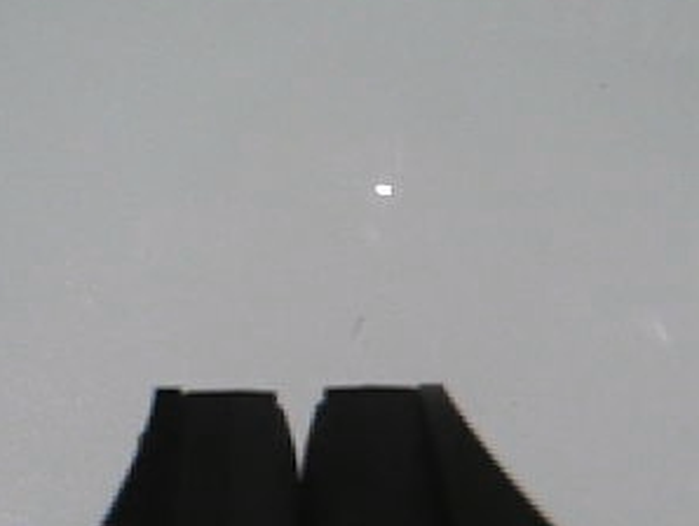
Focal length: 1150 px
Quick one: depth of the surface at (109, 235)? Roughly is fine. approx. 37 centimeters
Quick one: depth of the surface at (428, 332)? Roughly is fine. approx. 35 centimeters
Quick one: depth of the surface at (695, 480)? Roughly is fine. approx. 32 centimeters
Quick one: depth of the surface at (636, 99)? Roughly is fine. approx. 48 centimeters
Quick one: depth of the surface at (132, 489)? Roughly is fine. approx. 10 centimeters
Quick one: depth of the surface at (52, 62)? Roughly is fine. approx. 45 centimeters
